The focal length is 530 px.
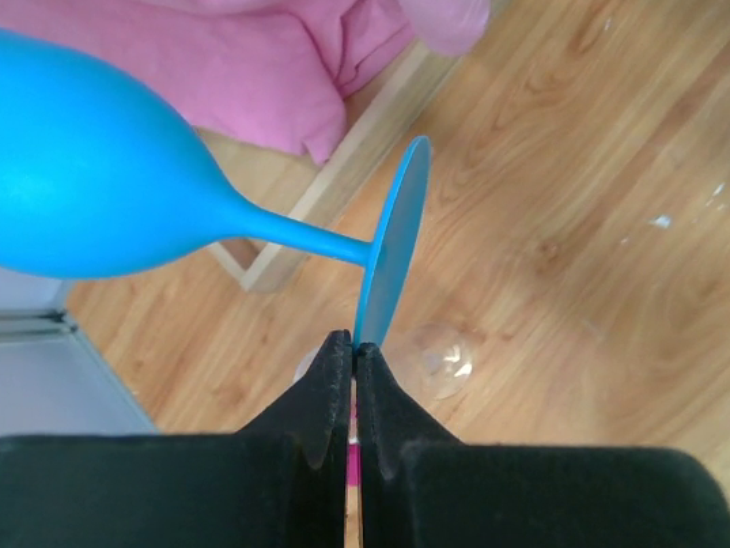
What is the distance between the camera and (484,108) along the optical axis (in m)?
0.454

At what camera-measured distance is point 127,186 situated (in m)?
0.149

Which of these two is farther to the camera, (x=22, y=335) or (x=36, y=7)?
(x=22, y=335)

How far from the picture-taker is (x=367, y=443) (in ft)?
0.255

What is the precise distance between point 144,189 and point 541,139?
0.360m

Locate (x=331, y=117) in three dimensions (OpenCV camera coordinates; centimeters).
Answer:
(-3.0, -13.8, 47.1)

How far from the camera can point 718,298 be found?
377mm

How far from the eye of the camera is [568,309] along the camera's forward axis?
420 millimetres

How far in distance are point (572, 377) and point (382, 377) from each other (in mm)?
350

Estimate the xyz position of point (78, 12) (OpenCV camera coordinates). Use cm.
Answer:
(-22.2, -20.2, 40.7)

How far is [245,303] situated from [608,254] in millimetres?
347

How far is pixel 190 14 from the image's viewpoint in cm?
47.0

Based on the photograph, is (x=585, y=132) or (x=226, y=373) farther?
(x=226, y=373)

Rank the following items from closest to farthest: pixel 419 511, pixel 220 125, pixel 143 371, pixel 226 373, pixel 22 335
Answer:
pixel 419 511
pixel 220 125
pixel 226 373
pixel 143 371
pixel 22 335

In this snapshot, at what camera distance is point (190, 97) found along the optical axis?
0.505m

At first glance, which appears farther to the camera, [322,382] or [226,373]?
[226,373]

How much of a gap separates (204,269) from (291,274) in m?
0.116

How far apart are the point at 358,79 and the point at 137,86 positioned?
35.7cm

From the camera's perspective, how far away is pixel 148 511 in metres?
0.031

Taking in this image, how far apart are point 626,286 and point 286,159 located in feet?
1.079

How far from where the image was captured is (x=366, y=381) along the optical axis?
109 millimetres

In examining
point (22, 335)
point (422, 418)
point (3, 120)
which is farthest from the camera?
point (22, 335)

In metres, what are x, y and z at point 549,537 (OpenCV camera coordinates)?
(0.011, 0.016, 0.031)
